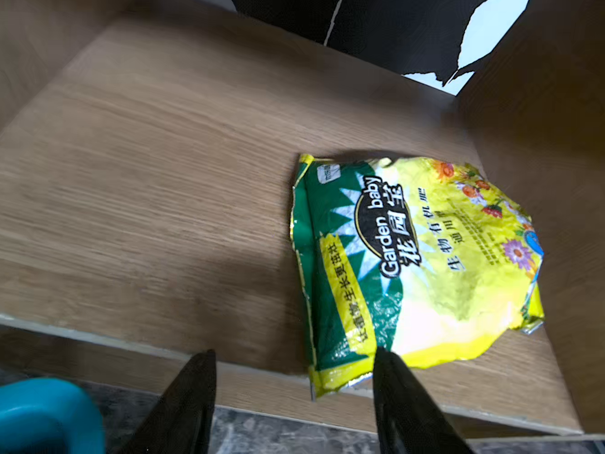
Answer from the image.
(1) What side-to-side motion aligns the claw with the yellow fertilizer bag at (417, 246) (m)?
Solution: Right by 0.058m.
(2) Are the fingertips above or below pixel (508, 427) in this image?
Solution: Above.
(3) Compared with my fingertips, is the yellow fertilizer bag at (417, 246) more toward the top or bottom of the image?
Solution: Top.
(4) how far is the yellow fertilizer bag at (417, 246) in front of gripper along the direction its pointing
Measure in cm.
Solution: 5.4cm.
